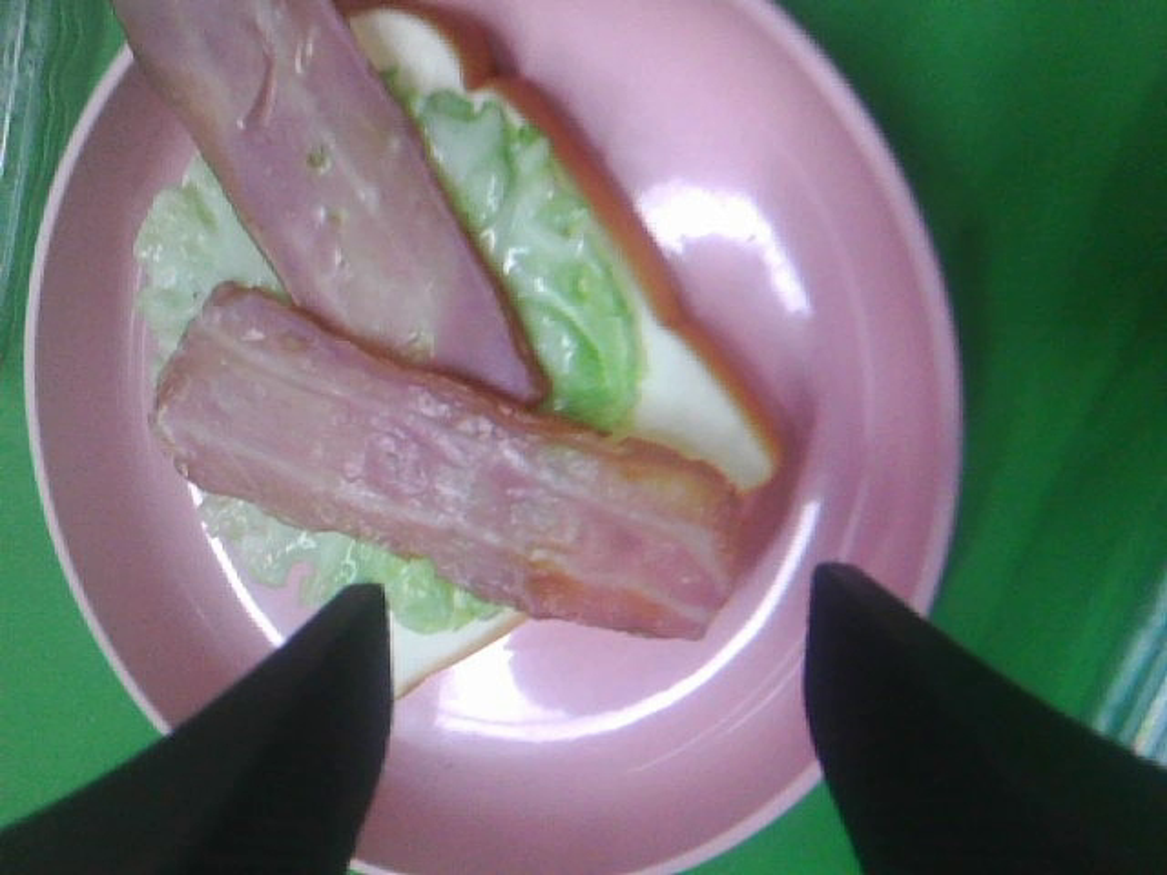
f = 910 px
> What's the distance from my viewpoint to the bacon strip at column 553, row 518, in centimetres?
About 19.3 centimetres from the camera.
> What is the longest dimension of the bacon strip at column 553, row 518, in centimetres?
Probably 13.2 centimetres.
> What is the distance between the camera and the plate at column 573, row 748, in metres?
It's 0.217 metres away.
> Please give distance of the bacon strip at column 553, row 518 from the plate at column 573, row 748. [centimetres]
The distance is about 6.2 centimetres.
